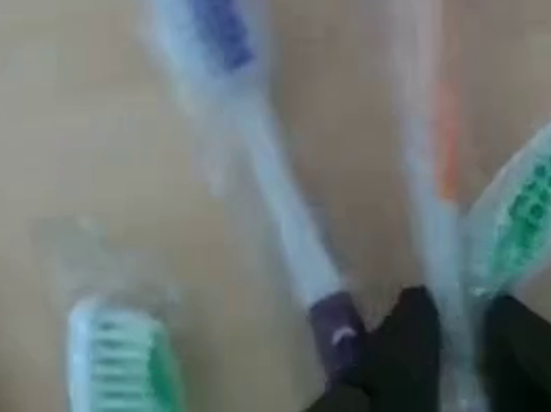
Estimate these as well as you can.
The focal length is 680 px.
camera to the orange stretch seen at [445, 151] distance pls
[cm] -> 10.1
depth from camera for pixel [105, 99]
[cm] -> 11.2
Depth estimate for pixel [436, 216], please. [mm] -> 102
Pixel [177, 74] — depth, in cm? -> 10.8
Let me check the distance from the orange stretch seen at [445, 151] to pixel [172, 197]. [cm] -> 4.3
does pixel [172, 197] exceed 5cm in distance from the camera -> yes
